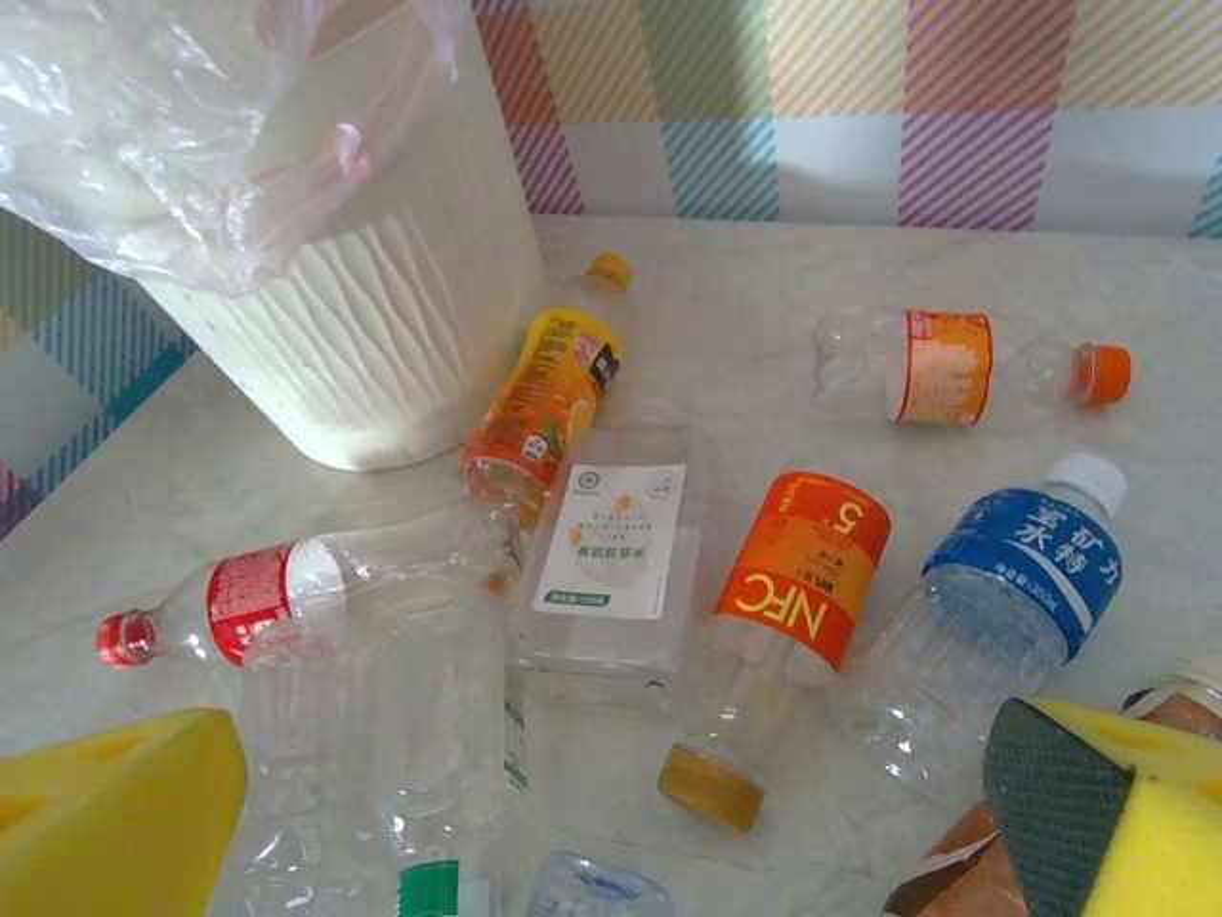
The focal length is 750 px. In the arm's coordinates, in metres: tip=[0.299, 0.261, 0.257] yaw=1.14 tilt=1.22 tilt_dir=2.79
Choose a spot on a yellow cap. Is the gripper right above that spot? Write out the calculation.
Yellow cap: at (718, 793)
Where the gripper would land: below the image
Gap right in the image ≈ -0.006 m
Gap up in the image ≈ 0.064 m
Image right, in the arm's axes = (cos(yaw), sin(yaw)) = (cos(1.14), sin(1.14)) = (0.418, 0.909)
Image up, in the arm's axes = (-sin(yaw), cos(yaw)) = (-0.909, 0.418)
Move = gap right × image right + gap up × image up = -0.006 × (0.418, 0.909) + 0.064 × (-0.909, 0.418) = (-0.061, 0.021) m
Target = tip + move = (0.299, 0.261) + (-0.061, 0.021) = (0.238, 0.282) m
Distance to move = √((-0.061)² + 0.021²) = 0.065 m
Lined up (within 0.02 m)? 0.065 ≥ 0.02, so no
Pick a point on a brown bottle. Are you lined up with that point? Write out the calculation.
Brown bottle: at (965, 877)
Where the gripper would land: below the image
Gap right in the image ≈ 0.068 m
Gap up in the image ≈ 0.026 m
Image right, in the arm's axes = (cos(yaw), sin(yaw)) = (cos(1.14), sin(1.14)) = (0.418, 0.909)
Image up, in the arm's axes = (-sin(yaw), cos(yaw)) = (-0.909, 0.418)
Move = gap right × image right + gap up × image up = 0.068 × (0.418, 0.909) + 0.026 × (-0.909, 0.418) = (0.005, 0.073) m
Target = tip + move = (0.299, 0.261) + (0.005, 0.073) = (0.304, 0.334) m
Distance to move = √(0.005² + 0.073²) = 0.073 m
Lined up (within 0.02 m)? 0.073 ≥ 0.02, so no
